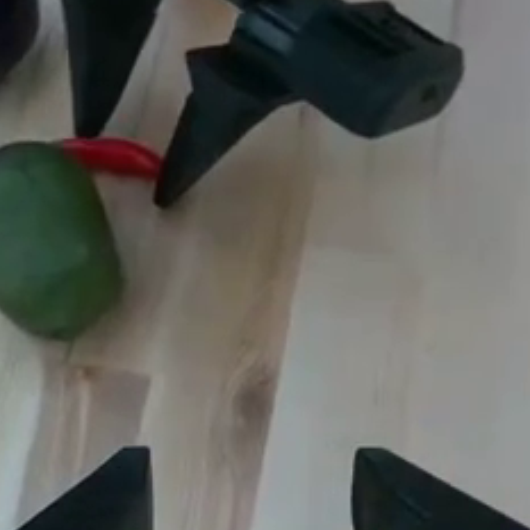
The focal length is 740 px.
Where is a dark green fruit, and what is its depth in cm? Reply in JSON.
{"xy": [37, 228], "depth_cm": 24.2}
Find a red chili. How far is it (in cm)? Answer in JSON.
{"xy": [110, 155], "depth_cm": 28.7}
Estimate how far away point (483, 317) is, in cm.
25.5
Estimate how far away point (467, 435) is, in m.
0.240
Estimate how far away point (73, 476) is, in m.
0.251
